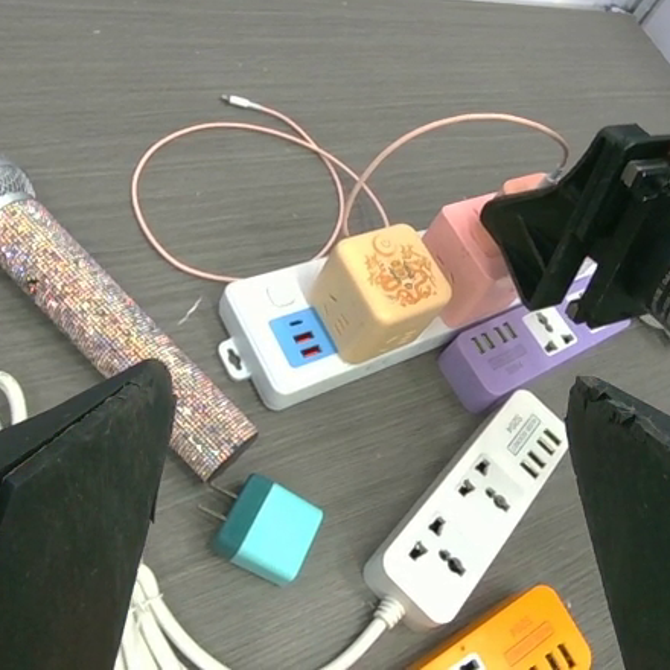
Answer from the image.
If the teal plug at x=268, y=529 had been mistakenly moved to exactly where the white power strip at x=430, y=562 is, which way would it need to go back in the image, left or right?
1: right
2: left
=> 2
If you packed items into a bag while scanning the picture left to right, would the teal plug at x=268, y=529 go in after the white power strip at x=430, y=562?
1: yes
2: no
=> 2
